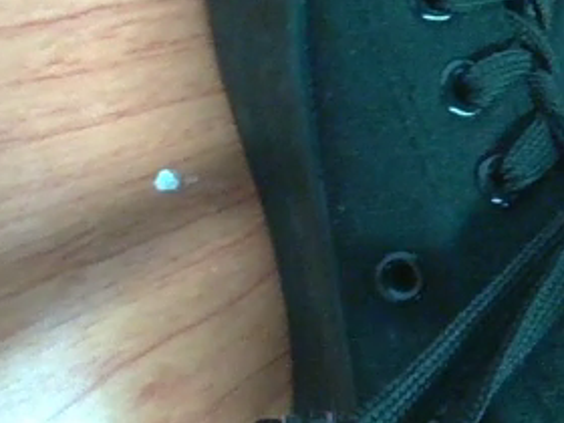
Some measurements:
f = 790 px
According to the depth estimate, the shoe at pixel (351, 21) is 13 cm from the camera.
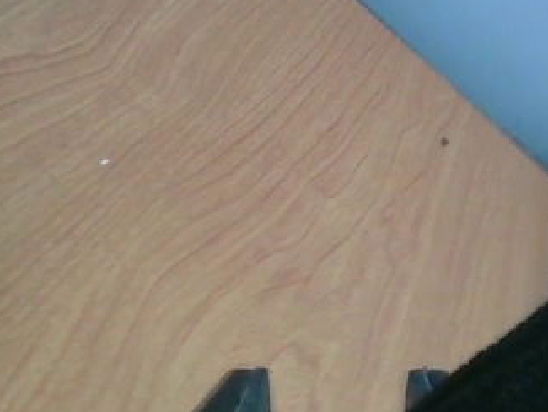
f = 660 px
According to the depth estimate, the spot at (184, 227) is 29 cm from the camera.
